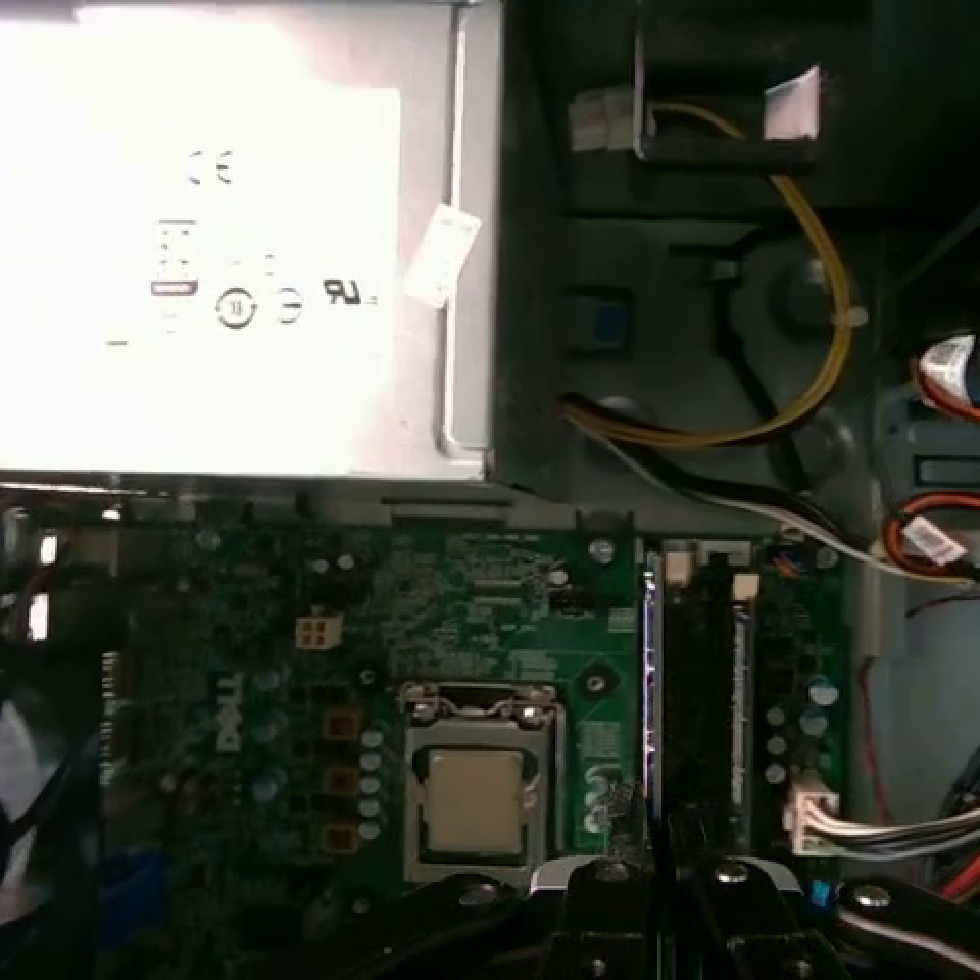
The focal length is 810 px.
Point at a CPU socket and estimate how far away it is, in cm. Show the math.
Location: (482, 744)
Endpoints: (407, 784), (562, 784)
Span in the image = 562 - 407 = 155 px
Physical span ~ 5.0 cm
Depth = focal length * physical span / span in the image = 810 * 5.0 / 155 = 26.1 cm
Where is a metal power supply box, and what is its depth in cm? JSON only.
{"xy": [256, 233], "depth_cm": 12.7}
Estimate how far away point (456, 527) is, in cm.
26.9
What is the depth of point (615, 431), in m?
0.249
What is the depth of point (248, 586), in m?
0.269
